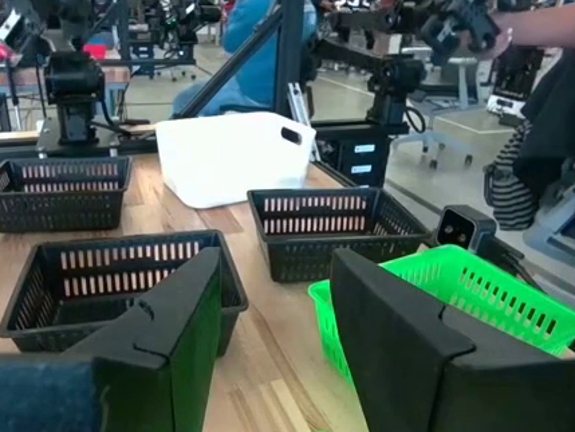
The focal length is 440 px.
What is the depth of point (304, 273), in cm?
41.1
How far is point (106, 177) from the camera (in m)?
0.58
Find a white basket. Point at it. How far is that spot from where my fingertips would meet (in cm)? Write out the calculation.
Where the fingertips would meet: at (284, 270), depth ≈ 11.0 cm
White basket: at (251, 164), depth ≈ 56.6 cm
Forward = object depth - fingertip depth = 56.6 - 11.0 = 45.6 cm
Right of the fingertips ≈ -0.1 cm
Down from the fingertips ≈ -5.8 cm
Total distance = √(forward² + right² + down²) = √(45.6² + (-0.1)² + (-5.8)²) = 46.0 cm
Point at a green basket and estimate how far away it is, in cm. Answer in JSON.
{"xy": [475, 286], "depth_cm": 34.9}
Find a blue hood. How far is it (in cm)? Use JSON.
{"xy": [255, 75], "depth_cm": 84.4}
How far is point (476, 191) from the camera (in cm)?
249.9
